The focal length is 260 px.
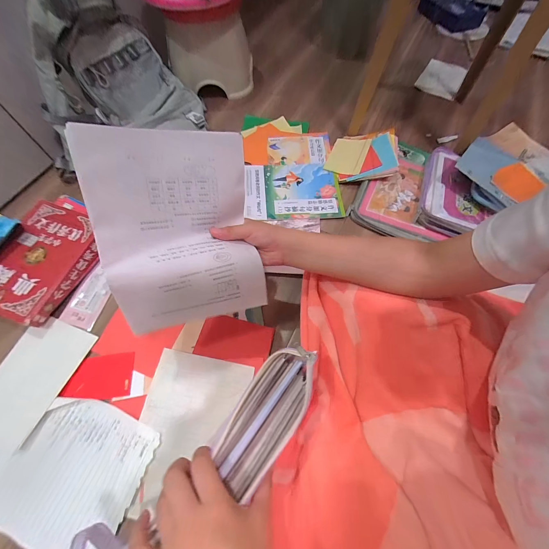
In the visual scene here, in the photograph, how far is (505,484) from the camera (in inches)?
8.00

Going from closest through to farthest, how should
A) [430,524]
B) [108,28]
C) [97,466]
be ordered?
[430,524]
[97,466]
[108,28]

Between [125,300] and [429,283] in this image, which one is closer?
[125,300]

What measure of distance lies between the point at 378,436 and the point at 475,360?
0.167 meters

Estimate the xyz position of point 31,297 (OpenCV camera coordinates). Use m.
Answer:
(-0.486, 0.046, 0.511)

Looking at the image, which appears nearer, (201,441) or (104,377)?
(201,441)

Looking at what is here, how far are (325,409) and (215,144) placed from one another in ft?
1.316

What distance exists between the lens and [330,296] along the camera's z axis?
16.74 inches

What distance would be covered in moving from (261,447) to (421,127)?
0.963m

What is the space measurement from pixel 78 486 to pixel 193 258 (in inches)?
17.15

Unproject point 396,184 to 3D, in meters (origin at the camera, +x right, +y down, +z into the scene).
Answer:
(0.310, -0.228, 0.651)

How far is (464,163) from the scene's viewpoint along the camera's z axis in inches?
23.23

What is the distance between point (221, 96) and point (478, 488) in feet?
3.552

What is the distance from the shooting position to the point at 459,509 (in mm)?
262

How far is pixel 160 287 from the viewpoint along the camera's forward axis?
1.065 ft

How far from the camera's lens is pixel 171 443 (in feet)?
1.423

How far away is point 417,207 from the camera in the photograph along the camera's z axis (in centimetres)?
61.8

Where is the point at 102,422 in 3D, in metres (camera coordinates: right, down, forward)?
(-0.308, 0.264, 0.458)

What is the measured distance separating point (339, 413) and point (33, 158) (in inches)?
38.04

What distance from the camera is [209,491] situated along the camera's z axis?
0.717ft

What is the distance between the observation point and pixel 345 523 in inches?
10.97

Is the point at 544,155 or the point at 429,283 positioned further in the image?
the point at 544,155

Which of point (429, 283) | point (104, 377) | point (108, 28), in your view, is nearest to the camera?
point (429, 283)
